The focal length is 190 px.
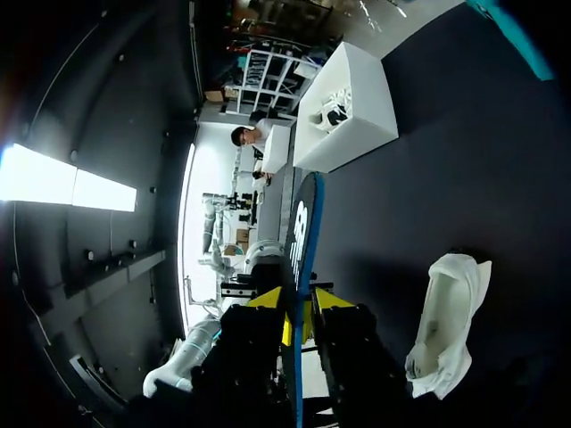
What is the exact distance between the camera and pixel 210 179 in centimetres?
424.6

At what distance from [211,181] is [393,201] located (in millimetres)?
4638

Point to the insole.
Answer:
(303,232)

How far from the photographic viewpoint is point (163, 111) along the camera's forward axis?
121.79 inches

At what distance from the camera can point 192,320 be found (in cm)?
404.4

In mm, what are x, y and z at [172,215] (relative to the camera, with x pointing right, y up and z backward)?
(-3155, 106, -3919)

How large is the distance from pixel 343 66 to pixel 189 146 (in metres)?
4.836

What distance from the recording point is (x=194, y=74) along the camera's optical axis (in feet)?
9.284

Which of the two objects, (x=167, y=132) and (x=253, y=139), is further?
(x=167, y=132)

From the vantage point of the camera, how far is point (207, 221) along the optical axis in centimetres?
141.5

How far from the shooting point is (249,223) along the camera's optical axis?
4.025m

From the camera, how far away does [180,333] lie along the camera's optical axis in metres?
3.861

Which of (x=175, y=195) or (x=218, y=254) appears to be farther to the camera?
(x=175, y=195)

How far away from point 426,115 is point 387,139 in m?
0.121

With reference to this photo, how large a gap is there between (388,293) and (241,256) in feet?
13.595

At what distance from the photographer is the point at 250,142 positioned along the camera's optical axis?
1.794 meters

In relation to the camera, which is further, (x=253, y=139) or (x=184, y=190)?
(x=184, y=190)

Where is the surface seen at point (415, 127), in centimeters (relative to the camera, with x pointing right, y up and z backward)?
(25.5, 20.3, -31.7)
